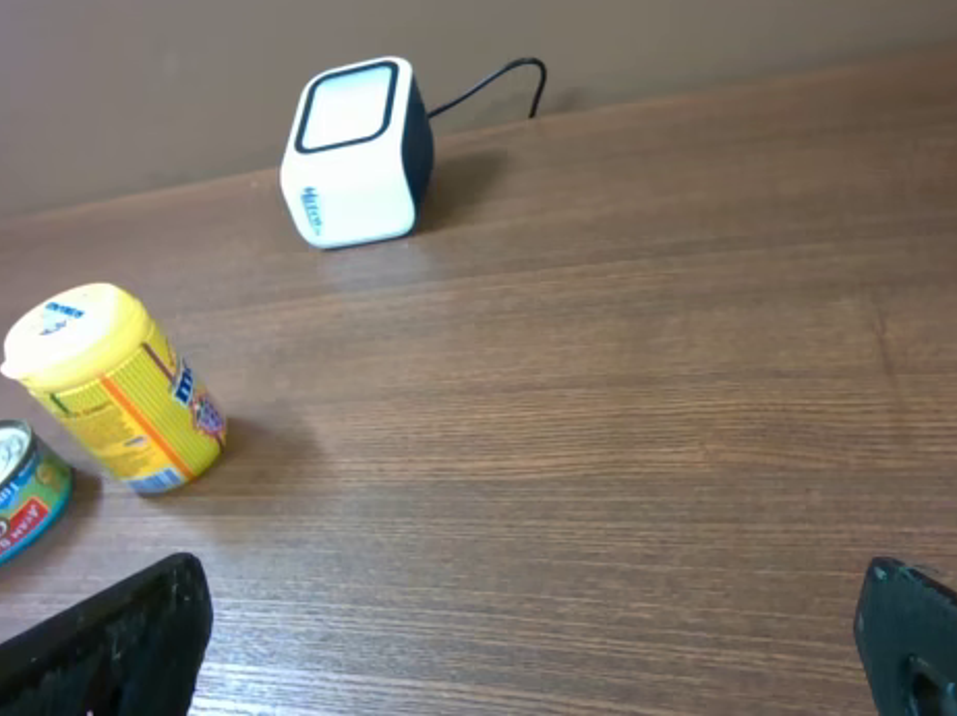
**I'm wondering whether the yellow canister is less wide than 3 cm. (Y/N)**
N.

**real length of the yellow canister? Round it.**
I'd put the yellow canister at 10 cm.

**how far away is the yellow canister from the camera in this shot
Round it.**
28 cm from the camera.

